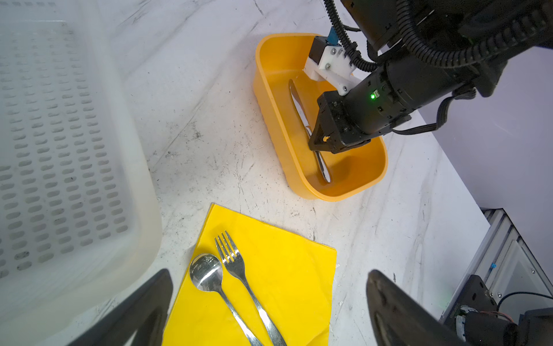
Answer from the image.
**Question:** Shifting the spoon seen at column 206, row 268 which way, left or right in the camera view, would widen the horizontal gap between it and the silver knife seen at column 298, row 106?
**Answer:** Left.

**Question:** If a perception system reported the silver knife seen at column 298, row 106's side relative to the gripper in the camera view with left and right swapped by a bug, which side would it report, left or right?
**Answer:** Left.

